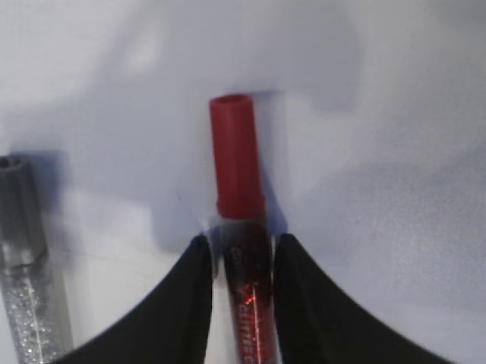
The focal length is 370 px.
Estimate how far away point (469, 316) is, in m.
0.133
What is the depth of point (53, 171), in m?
0.108
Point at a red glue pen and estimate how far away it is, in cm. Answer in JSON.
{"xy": [237, 159], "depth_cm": 9.8}
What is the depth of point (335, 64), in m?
0.098
